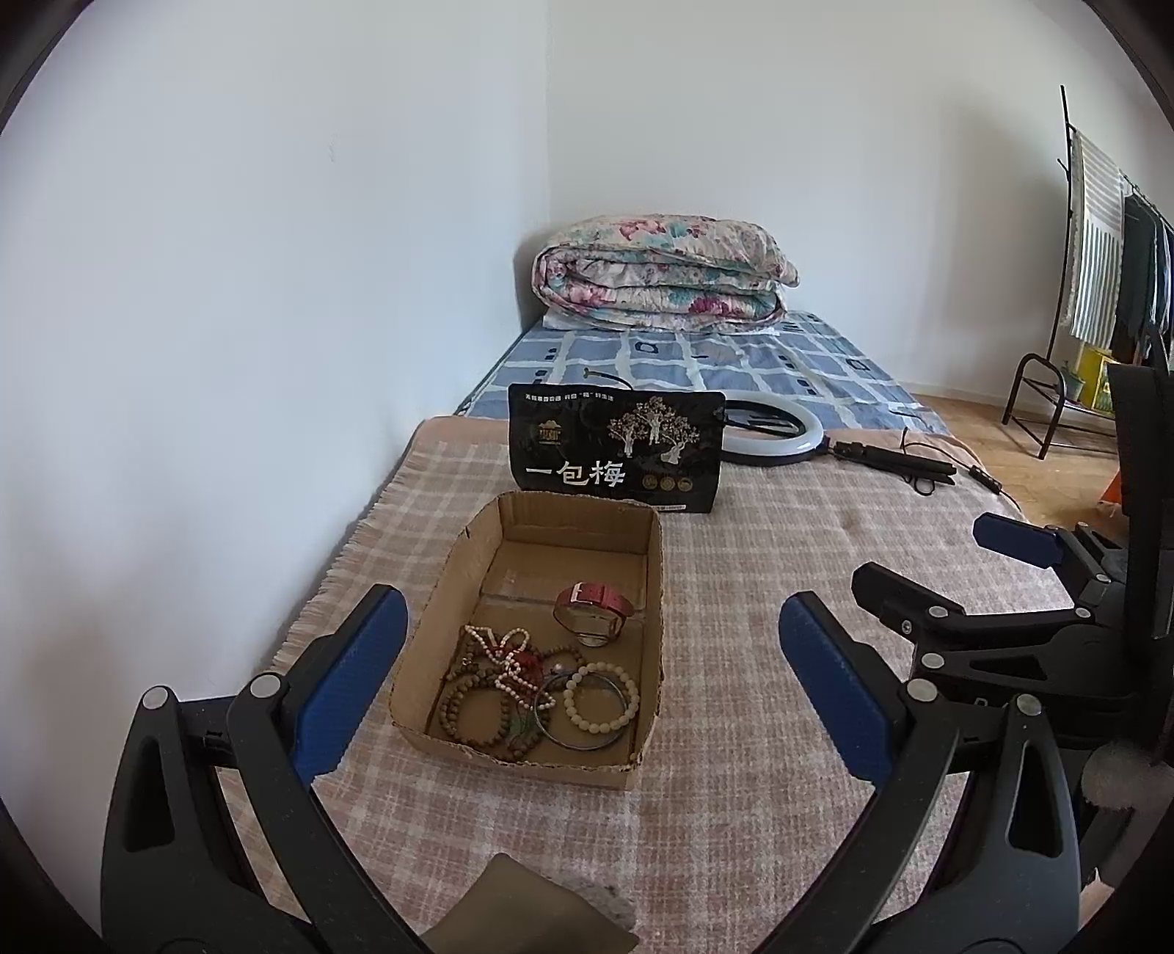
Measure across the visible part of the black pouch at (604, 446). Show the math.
Real size ≈ 23.6 cm
Edges: (509, 442), (722, 453)
Apparent size = √((722 − 509)² + (453 − 442)²) = 213 px
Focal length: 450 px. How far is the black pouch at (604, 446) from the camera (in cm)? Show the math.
Distance = focal length × real size / apparent size = 450 × 23.6 / 213 = 49.9 cm
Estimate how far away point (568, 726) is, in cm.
29.1
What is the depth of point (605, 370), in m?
0.951
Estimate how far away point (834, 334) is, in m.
1.295
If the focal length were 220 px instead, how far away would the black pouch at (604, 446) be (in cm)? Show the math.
Distance = focal length × real size / apparent size = 220 × 23.6 / 213 = 24.4 cm
